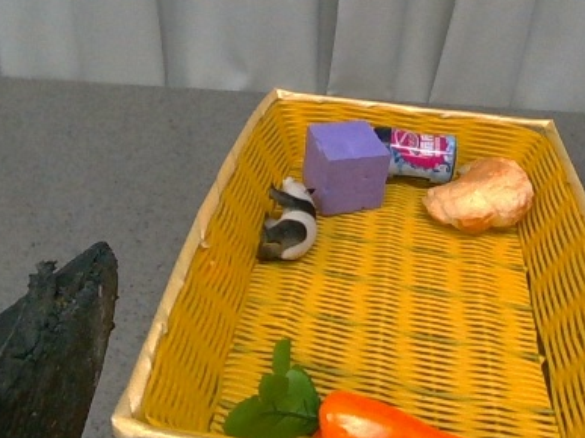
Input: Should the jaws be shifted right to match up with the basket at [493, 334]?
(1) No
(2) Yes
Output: (2) Yes
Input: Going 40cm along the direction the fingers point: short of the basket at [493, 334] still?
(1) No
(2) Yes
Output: (1) No
